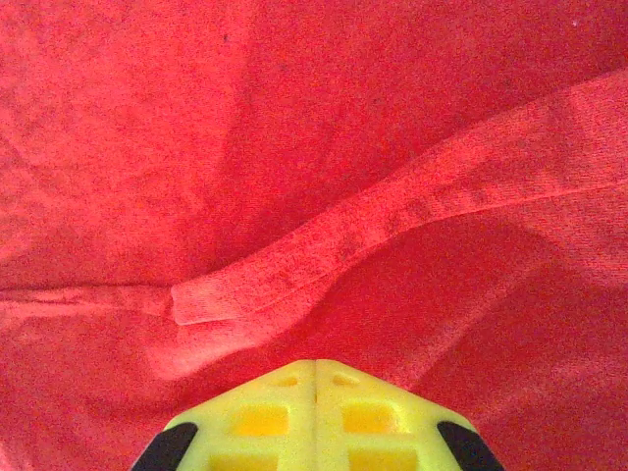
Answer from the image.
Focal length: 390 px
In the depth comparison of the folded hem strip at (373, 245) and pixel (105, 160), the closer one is the folded hem strip at (373, 245).
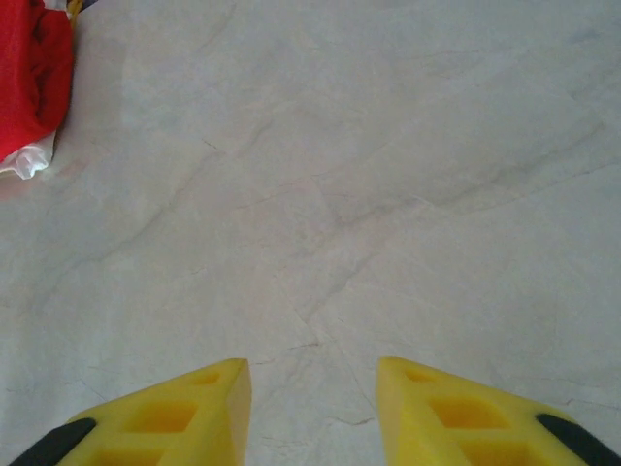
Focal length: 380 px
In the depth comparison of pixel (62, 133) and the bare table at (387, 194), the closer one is the bare table at (387, 194).
